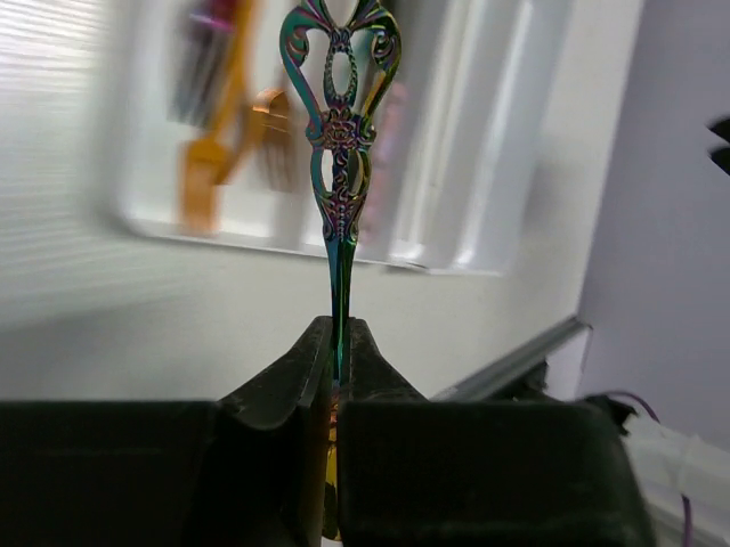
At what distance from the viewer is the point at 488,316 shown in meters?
0.538

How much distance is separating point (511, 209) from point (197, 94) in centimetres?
31.8

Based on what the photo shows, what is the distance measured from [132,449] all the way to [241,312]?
261 mm

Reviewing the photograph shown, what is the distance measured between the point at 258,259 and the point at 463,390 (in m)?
0.350

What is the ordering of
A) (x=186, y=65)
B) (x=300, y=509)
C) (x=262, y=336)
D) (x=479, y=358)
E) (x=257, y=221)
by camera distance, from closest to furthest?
(x=300, y=509), (x=186, y=65), (x=257, y=221), (x=262, y=336), (x=479, y=358)

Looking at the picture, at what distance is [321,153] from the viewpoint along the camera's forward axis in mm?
120

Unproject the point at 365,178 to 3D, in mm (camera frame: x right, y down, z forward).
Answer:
(2, -27, 122)

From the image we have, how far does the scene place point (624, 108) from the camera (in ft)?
2.389

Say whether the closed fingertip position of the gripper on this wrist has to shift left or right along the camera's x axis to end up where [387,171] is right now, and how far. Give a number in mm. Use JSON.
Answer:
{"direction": "right", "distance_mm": 28}

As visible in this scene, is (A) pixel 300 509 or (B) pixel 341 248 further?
(B) pixel 341 248

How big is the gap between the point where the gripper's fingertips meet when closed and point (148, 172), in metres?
0.140

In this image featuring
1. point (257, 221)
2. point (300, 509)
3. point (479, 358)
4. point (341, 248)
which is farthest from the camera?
point (479, 358)

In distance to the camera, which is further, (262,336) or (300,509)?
(262,336)

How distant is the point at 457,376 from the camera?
1.714 feet

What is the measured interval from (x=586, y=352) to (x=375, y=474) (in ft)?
3.071

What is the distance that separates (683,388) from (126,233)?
873mm

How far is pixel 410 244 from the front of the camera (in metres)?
0.385

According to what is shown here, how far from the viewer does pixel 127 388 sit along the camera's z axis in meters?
0.246

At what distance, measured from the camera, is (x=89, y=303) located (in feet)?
0.725

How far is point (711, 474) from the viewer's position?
0.469 metres

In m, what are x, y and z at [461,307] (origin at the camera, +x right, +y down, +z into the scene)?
(0.113, 0.032, 0.484)

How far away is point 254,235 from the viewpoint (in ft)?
0.893

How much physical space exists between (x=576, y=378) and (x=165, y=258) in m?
0.843

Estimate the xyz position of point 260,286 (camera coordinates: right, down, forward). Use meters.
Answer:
(-0.062, 0.006, 0.292)

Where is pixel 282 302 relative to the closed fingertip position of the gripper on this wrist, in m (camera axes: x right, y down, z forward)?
(-0.046, 0.000, 0.159)

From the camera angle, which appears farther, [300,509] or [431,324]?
[431,324]

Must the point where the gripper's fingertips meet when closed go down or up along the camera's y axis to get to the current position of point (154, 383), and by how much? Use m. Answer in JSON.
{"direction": "down", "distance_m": 0.044}
